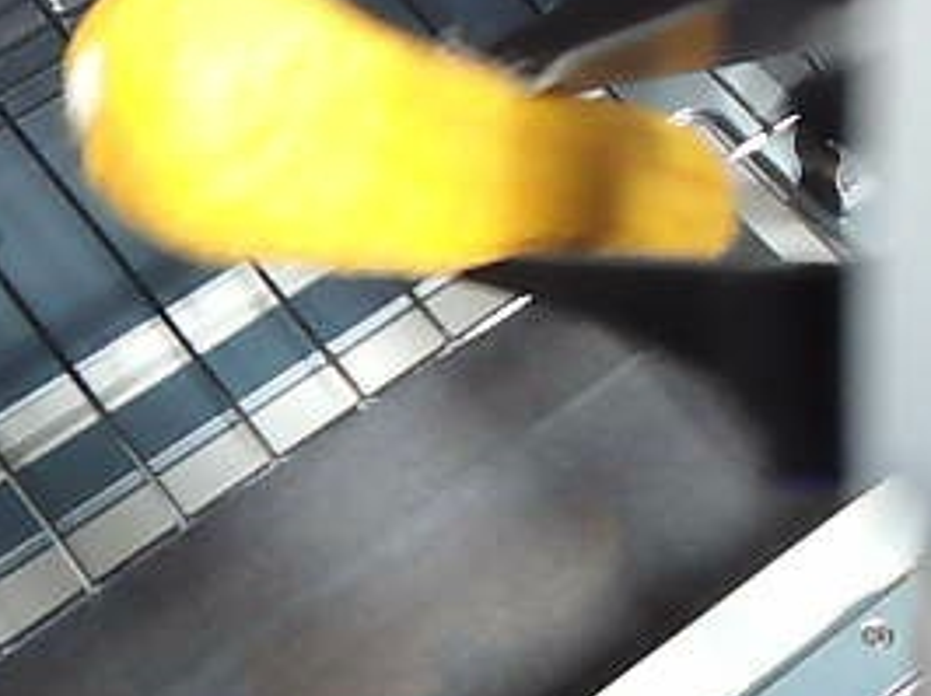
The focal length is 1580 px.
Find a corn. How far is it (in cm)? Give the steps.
Pixel: (260, 124)
Edge pixels: (351, 270), (436, 48)
Size in pixels = √((436 - 351)² + (270 - 48)²) = 238 px
Physical size ≈ 3.0 cm
Distance from the camera = focal length · physical size / size in pixels = 1580 · 3.0 / 238 = 19.9 cm
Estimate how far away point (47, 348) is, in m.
0.377
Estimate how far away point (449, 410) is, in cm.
42.4
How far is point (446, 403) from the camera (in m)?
0.425
